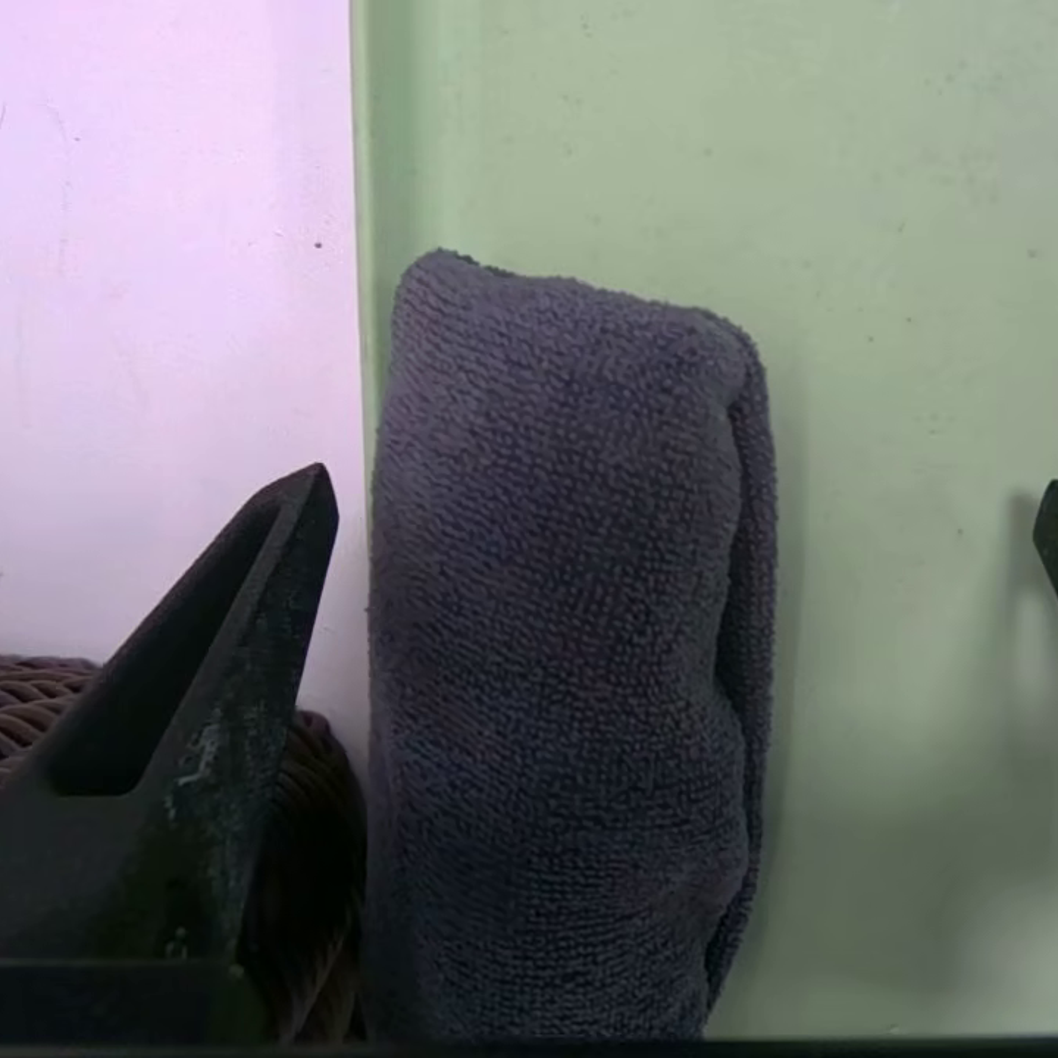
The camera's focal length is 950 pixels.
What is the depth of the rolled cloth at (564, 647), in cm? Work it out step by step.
Physical size: about 5.2 cm
Edge pixels: (371, 644), (772, 652)
Size in pixels = sqrt((772 - 371)^2 + (652 - 644)^2) = 401 px
Distance = focal length * physical size / size in pixels = 950 * 5.2 / 401 = 12.3 cm
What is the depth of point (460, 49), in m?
0.14
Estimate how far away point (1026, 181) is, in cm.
12.2
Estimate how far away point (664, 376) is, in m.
0.10
